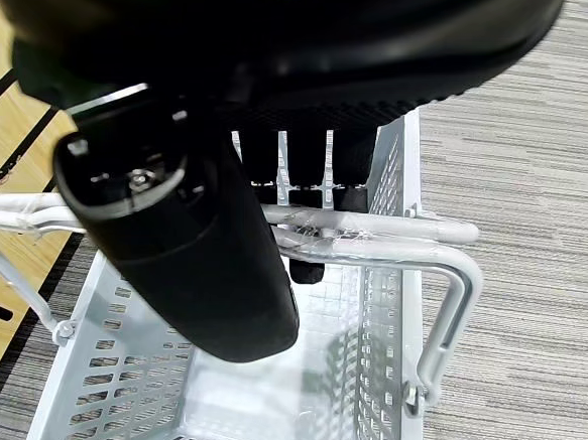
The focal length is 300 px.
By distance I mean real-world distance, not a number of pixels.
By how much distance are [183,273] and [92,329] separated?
24.0cm

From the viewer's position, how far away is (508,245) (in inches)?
28.18

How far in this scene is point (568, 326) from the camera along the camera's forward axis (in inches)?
24.03

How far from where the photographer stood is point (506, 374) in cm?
56.3

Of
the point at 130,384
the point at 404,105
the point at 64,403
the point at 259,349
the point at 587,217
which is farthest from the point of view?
the point at 587,217

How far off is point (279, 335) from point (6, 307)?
0.624 meters

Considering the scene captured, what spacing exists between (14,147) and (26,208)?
1.667 ft

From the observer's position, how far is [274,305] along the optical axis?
0.083m

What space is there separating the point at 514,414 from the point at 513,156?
66.2 centimetres

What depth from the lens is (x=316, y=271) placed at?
134mm

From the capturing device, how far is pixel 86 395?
234 mm

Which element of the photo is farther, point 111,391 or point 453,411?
point 453,411

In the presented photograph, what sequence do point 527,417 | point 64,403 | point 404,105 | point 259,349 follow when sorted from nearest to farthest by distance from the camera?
point 404,105
point 259,349
point 64,403
point 527,417

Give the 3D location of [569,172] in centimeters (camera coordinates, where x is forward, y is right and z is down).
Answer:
(84.0, 73.8, -12.7)

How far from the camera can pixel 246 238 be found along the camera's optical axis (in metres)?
0.065

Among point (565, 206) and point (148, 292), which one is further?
point (565, 206)

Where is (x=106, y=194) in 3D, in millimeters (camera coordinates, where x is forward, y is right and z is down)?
(52, -33, -4)

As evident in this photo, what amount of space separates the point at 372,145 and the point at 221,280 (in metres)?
0.071

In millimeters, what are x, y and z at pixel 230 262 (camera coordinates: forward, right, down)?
(65, -14, 9)

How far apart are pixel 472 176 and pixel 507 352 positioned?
1.475 ft

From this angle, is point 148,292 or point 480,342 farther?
point 480,342

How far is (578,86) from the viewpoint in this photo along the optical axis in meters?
1.058

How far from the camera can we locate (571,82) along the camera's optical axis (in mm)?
1074
